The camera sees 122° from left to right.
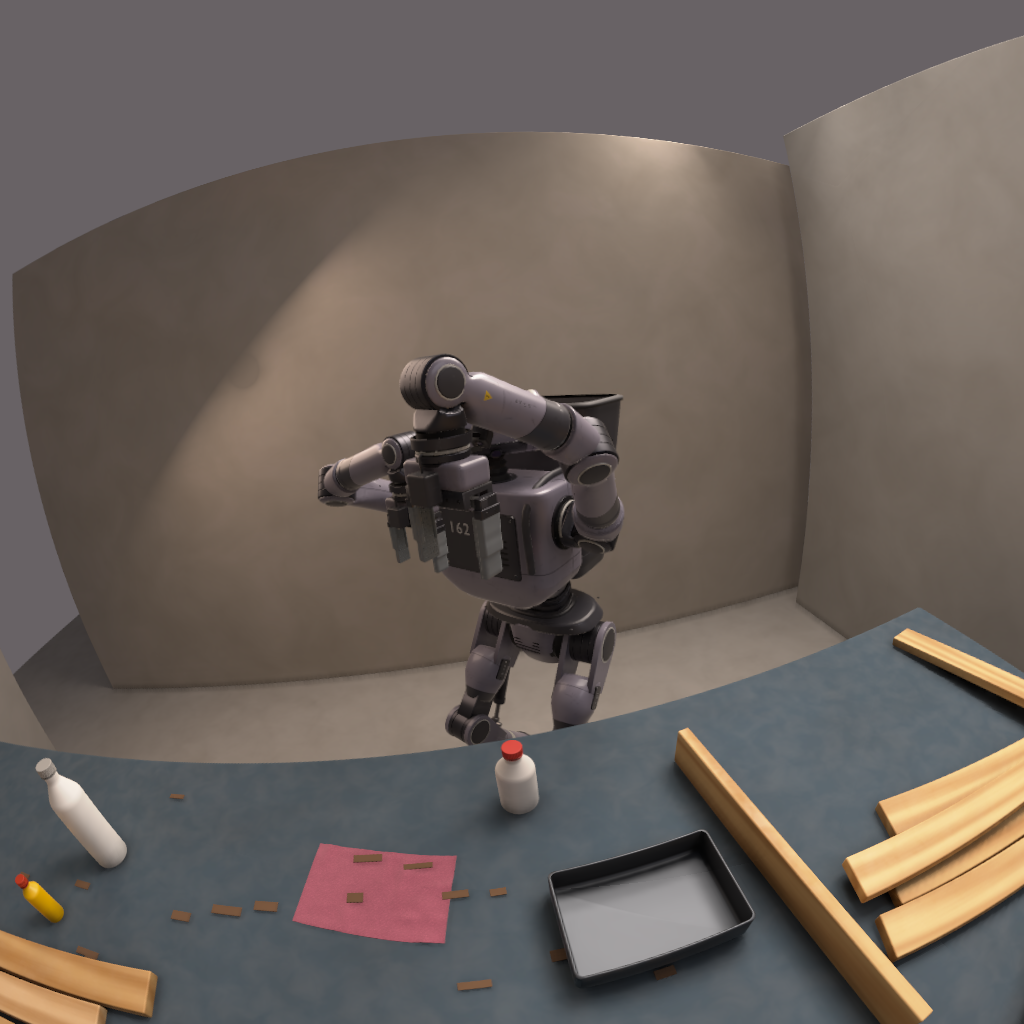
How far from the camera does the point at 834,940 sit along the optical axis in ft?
0.986

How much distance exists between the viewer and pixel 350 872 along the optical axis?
533mm

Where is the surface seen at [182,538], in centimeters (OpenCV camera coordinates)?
(-159.1, 12.8, 194.7)

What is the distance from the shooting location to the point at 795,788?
22.75 inches

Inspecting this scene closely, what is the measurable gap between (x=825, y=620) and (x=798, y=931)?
2272mm

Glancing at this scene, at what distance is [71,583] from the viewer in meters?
1.883

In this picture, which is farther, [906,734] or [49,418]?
[49,418]

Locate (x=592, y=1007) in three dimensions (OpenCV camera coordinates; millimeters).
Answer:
(90, 553, 327)

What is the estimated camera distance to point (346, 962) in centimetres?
38.9

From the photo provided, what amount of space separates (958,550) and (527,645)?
171.3 centimetres

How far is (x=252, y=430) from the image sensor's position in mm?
1877

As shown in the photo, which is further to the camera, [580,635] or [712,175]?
[712,175]

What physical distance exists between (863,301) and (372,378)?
2189 millimetres

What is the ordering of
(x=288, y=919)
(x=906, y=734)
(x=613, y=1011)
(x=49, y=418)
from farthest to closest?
1. (x=49, y=418)
2. (x=906, y=734)
3. (x=288, y=919)
4. (x=613, y=1011)

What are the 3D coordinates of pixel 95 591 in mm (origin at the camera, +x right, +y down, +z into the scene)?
(-2290, 437, 1925)

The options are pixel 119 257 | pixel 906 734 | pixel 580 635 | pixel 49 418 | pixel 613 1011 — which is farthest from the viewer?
pixel 49 418

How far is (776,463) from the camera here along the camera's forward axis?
7.649ft

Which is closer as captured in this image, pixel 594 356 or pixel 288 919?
pixel 288 919

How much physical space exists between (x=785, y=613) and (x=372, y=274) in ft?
8.823

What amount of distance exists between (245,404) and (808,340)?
282.7 cm

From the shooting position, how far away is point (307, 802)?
0.663 meters

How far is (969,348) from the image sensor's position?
110.7cm

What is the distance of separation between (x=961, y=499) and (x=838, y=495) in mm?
749
